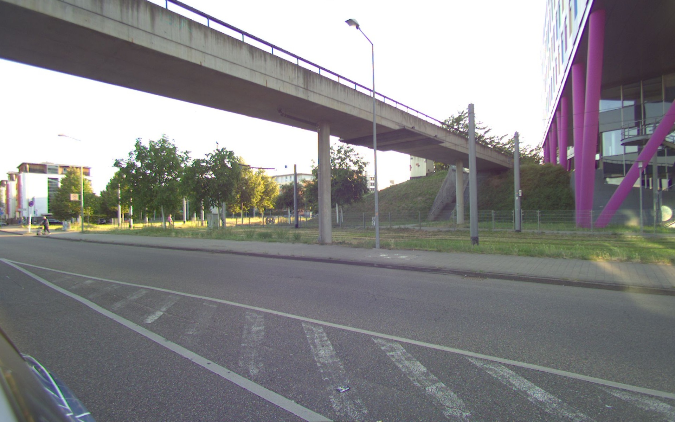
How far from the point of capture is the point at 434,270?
956 centimetres

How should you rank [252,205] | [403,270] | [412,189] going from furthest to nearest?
1. [252,205]
2. [412,189]
3. [403,270]

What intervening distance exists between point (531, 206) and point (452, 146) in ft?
39.0

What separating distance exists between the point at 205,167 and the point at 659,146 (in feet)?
97.9

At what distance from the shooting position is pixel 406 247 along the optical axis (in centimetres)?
1405

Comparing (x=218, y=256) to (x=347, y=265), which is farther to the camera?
(x=218, y=256)

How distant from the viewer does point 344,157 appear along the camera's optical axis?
3447cm

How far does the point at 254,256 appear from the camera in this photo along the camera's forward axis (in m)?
13.7

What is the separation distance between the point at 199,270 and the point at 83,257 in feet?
22.0

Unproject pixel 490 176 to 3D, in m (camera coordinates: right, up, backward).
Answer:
(17.55, 3.62, -38.77)

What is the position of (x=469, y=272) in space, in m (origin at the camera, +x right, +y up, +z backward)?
(3.51, -1.57, -8.98)

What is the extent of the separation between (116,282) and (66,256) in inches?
311

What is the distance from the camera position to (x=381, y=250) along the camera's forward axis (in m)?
13.6

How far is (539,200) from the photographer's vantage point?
3167 cm

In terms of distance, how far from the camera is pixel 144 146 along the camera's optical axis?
28.3 m

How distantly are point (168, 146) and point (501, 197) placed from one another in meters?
31.3

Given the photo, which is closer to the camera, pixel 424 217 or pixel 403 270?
pixel 403 270

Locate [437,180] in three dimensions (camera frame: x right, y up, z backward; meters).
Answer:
(12.93, 3.50, -43.03)

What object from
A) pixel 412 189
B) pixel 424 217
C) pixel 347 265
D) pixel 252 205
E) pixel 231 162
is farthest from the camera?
pixel 252 205

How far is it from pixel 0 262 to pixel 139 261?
4544 millimetres

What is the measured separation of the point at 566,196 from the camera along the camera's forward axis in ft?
101

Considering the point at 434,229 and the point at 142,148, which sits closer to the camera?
the point at 434,229

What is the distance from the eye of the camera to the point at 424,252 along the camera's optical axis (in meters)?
12.6
